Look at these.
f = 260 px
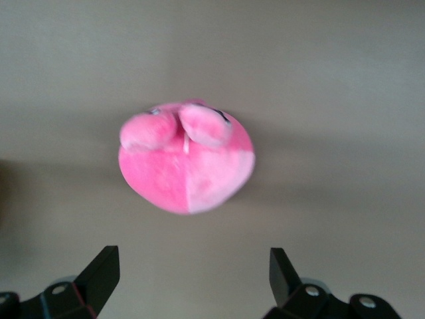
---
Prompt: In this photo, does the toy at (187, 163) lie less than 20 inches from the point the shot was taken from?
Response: Yes.

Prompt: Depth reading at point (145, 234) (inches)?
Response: 18.6

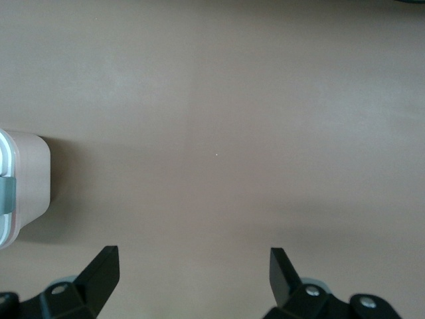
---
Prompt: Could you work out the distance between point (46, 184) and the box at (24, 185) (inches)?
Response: 3.7

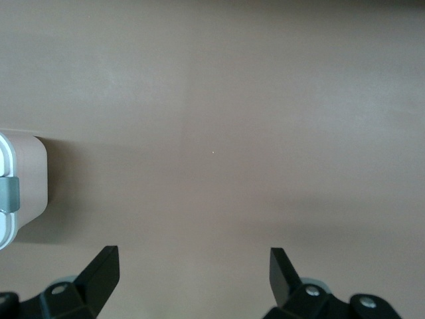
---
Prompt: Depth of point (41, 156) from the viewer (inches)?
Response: 21.9

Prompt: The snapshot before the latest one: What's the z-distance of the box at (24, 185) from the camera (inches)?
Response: 18.8

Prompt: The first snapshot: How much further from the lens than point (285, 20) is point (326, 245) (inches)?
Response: 4.1

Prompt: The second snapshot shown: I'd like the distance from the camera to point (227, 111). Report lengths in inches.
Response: 23.1

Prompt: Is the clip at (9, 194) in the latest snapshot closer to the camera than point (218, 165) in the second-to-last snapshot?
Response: Yes.

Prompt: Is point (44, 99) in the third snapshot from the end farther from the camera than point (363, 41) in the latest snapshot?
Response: No.

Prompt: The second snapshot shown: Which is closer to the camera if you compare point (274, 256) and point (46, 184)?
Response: point (274, 256)

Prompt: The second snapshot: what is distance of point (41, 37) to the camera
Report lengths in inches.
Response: 22.3

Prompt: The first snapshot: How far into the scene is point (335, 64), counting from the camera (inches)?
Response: 15.7

